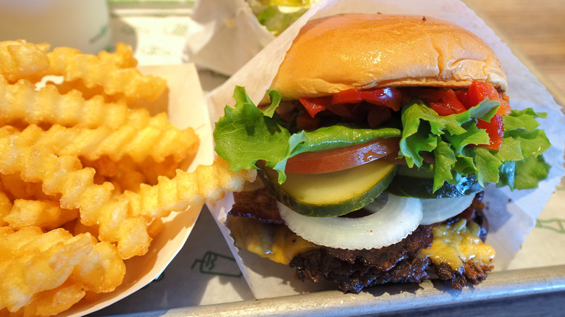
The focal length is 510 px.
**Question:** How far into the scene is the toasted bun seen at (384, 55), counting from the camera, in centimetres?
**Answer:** 19.1

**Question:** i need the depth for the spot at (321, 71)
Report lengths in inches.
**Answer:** 7.7

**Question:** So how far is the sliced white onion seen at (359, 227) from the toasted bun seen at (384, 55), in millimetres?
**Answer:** 72

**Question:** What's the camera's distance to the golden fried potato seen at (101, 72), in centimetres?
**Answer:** 22.6

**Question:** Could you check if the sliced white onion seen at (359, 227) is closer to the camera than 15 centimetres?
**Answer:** No.

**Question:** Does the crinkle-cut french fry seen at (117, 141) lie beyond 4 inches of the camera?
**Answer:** Yes.

